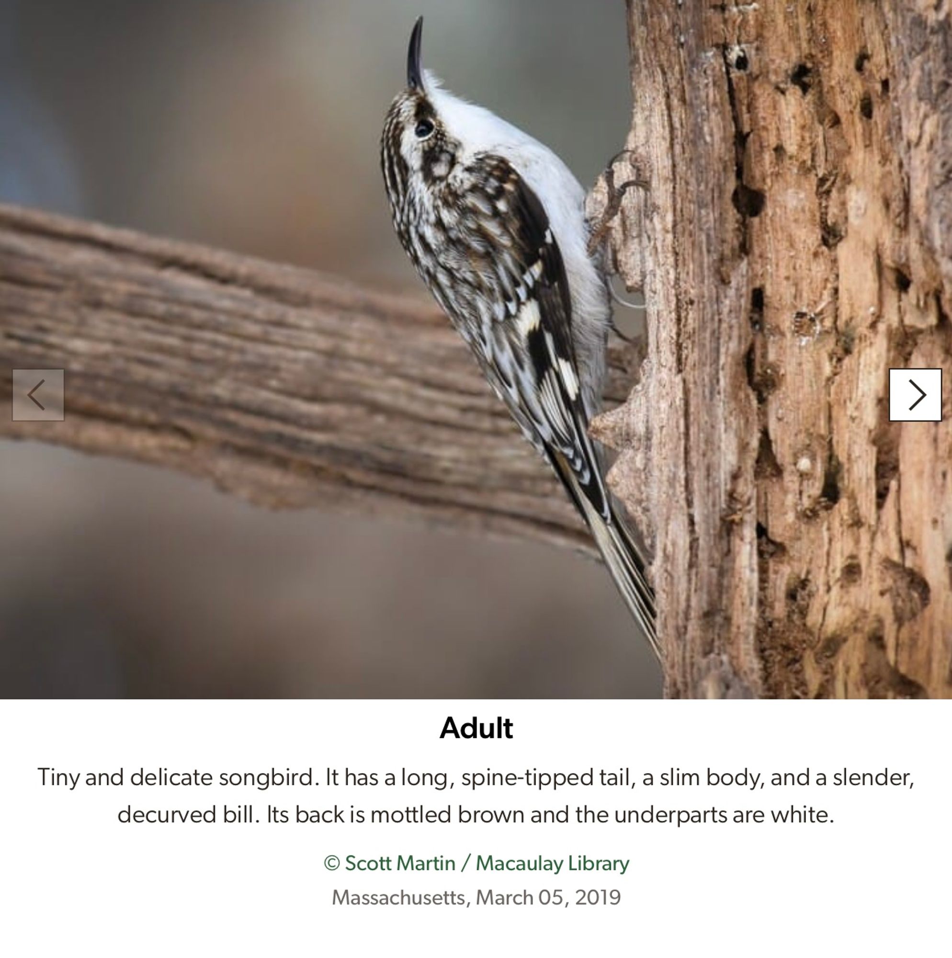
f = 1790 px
> The bird — how long is it? No need to be exact. Say it as you would aloud.
one hundred twenty-five millimetres
